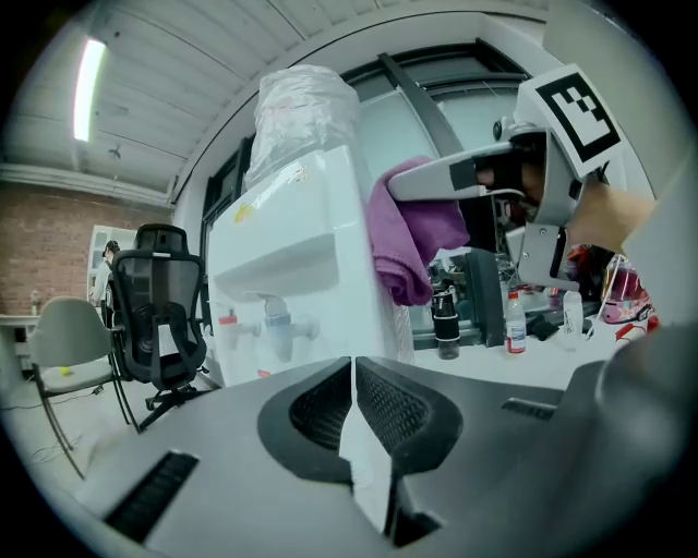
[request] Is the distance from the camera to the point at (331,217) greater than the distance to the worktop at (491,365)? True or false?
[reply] false
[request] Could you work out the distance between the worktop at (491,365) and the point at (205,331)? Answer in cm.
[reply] 237.0
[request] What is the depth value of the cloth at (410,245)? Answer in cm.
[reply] 12.7
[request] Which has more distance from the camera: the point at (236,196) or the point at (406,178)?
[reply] point at (236,196)
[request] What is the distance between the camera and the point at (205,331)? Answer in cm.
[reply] 145.3
